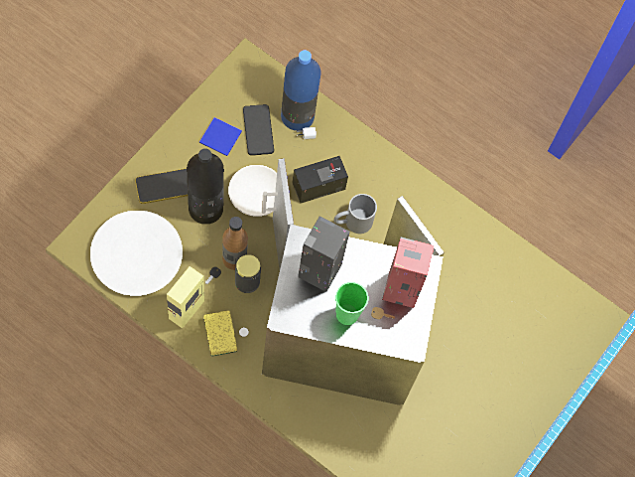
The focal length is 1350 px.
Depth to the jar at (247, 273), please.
Roughly 3.23 meters
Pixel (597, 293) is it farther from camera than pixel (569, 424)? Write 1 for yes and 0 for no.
0
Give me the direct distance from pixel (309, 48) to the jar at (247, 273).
Roughly 1.36 meters
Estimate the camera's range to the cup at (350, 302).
Roughly 2.95 meters
